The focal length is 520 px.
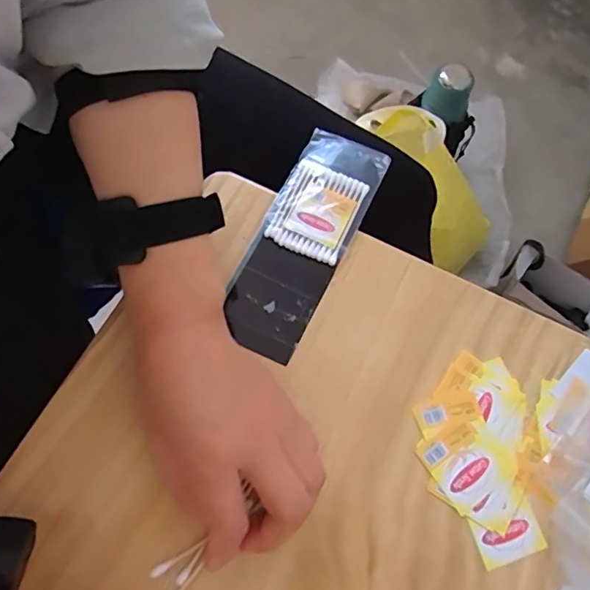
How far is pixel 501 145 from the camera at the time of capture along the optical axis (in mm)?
1031

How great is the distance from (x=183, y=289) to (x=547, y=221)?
103.8 centimetres

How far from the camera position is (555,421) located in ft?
1.08

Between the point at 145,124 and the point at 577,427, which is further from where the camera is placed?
the point at 577,427

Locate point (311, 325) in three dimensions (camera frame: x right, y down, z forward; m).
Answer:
(0.011, 0.019, 0.349)

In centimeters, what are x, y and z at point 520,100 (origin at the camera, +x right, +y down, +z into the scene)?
(50.8, -43.9, 111.9)

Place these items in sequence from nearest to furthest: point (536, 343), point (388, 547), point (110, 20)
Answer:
point (110, 20)
point (388, 547)
point (536, 343)

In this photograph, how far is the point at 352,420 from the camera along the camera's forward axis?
12.82 inches

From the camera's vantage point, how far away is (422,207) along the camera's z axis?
0.53 m

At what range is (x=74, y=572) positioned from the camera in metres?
0.31

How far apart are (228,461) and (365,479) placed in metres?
0.10

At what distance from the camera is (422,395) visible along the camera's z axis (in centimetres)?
33.7

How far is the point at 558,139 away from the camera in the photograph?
3.490 ft

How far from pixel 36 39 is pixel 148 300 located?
0.14 meters

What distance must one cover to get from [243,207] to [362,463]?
19.0 centimetres

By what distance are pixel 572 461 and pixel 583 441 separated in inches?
0.54

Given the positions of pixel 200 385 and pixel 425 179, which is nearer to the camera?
pixel 200 385

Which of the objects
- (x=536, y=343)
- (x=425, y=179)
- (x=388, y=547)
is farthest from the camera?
(x=425, y=179)

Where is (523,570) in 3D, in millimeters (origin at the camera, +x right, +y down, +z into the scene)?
(128, 153, 305)

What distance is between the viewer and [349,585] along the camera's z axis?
30.2 cm

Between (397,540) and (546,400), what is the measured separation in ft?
0.42

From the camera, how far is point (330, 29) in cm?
123.0

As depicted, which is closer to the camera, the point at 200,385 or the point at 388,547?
the point at 200,385
